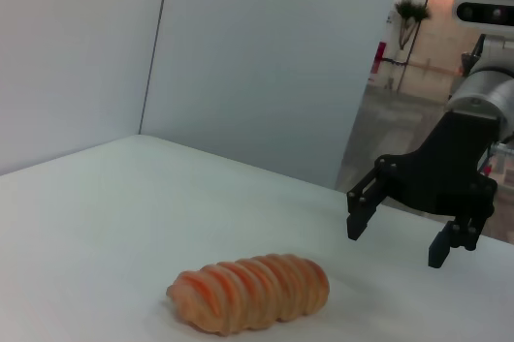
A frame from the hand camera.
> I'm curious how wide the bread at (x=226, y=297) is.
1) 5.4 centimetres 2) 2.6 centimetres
1
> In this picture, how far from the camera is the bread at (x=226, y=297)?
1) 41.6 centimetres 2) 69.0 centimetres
1
